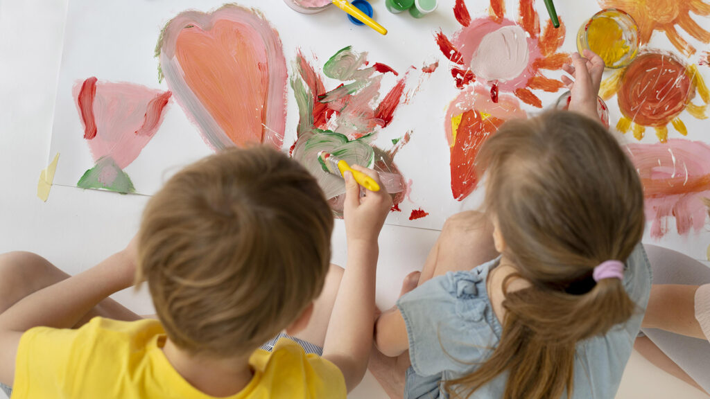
which nearer the yellow t-shirt at x=148, y=366 or the paint container at x=611, y=37: the yellow t-shirt
viewer distance to the paintbrush at x=344, y=167: 858 mm
camera depth of the surface at x=387, y=298: 938 mm
the surface at x=461, y=102 distance from viewpoint: 948 mm
camera range to the surface at x=33, y=185: 907 mm
